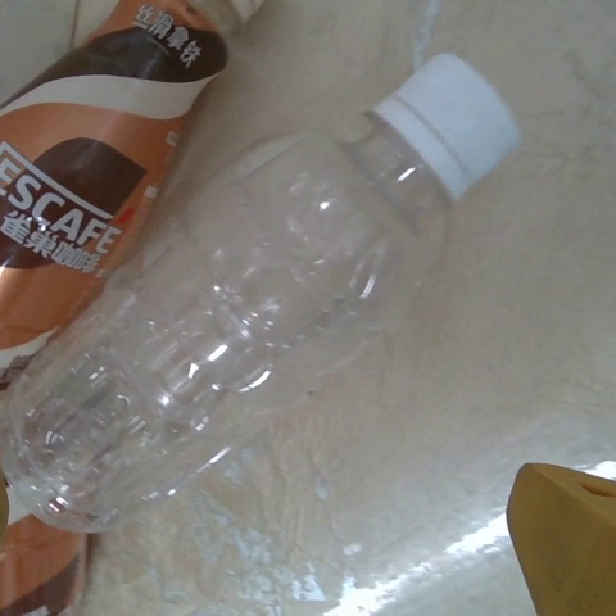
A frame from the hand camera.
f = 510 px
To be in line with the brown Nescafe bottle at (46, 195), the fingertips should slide 6.0cm to the left.
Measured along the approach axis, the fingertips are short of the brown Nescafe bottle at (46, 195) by 7.1cm.
